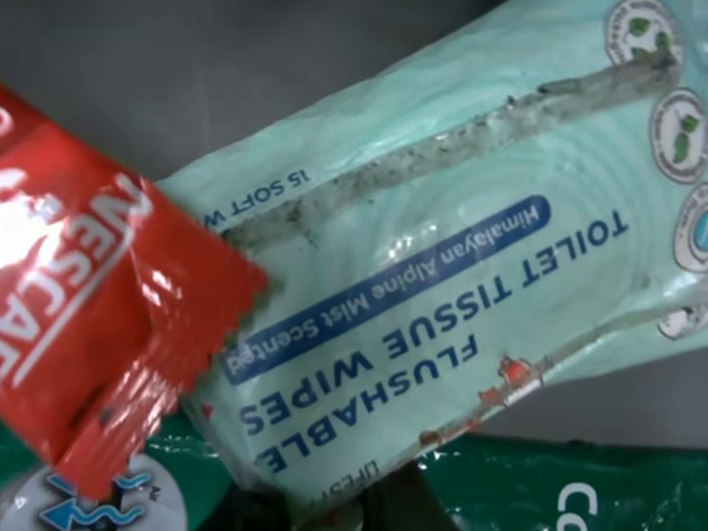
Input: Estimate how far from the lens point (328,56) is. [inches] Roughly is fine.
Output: Roughly 4 inches.
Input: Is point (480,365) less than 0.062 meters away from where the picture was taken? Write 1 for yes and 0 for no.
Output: 0
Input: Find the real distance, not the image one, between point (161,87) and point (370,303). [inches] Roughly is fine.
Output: Looks like 2 inches.
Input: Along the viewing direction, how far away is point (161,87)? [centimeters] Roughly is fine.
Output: Looks like 9 centimeters.
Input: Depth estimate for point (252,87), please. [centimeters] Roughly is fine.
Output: Point (252,87) sits about 9 centimeters away.
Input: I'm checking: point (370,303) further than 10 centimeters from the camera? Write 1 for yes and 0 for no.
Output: 0
